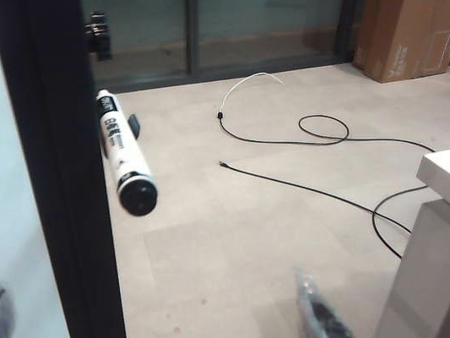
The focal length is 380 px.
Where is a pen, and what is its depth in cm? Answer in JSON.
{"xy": [121, 154], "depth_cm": 16.5}
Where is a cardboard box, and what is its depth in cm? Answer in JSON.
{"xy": [409, 10], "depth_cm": 213.6}
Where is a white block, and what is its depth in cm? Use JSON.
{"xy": [425, 264], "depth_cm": 35.7}
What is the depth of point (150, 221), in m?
1.34
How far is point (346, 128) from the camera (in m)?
1.91
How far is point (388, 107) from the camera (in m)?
2.11
